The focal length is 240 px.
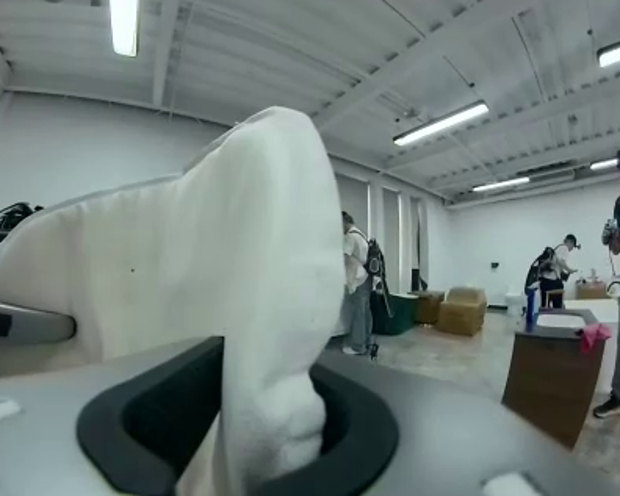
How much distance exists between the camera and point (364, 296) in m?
2.841

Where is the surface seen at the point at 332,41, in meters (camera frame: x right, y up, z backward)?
(0.298, 1.740, -1.645)

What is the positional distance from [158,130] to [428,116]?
3.336m

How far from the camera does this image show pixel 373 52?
5.823 feet

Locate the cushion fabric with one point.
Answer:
(257, 251)

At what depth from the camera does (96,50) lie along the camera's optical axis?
3.791 ft

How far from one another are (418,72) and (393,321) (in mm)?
3272

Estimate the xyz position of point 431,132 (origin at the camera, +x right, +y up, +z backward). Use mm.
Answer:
(1497, 1312, -2608)

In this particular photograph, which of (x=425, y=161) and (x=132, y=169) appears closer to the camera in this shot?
(x=132, y=169)

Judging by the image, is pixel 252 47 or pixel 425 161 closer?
pixel 252 47

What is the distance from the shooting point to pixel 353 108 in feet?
7.762

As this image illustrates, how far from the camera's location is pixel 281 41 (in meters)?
1.597

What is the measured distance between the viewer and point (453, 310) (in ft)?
12.059

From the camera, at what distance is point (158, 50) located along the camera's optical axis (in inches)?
49.84

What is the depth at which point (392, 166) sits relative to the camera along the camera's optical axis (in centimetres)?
409.4

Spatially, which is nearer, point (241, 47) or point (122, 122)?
point (241, 47)

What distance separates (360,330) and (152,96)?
11.893 ft

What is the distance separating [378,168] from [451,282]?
3.851 m
